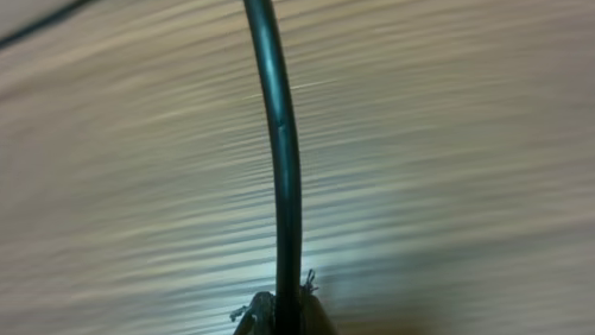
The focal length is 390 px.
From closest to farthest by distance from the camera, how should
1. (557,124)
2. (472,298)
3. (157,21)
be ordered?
(472,298)
(557,124)
(157,21)

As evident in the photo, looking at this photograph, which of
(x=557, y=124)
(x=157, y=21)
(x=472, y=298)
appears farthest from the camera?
(x=157, y=21)

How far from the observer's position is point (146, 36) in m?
0.202

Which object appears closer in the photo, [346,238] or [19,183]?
[346,238]

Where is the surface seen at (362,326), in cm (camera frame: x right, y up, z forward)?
(2.4, -5.9, 14.2)

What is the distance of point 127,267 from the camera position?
15.9 centimetres

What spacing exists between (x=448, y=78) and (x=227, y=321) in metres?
0.141

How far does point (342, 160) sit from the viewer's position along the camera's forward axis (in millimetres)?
166

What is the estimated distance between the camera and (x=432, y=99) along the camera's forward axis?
0.566 ft

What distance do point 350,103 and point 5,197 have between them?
0.165 m

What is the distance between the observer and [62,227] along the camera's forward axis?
0.168m

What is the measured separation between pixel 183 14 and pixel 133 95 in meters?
0.052

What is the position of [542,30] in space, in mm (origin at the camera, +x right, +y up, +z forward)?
(114, 64, 180)

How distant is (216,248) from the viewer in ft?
0.518

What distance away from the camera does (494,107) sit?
6.62 inches

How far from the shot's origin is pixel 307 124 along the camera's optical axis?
0.572 ft

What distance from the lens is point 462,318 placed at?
139 millimetres

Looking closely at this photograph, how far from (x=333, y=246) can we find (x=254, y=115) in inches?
2.74

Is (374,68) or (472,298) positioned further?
(374,68)

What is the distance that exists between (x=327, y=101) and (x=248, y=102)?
37 millimetres

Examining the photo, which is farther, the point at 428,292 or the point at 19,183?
the point at 19,183

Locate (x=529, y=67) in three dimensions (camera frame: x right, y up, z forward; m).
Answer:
(0.105, 0.045, 0.174)

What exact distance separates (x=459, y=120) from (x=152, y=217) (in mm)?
139
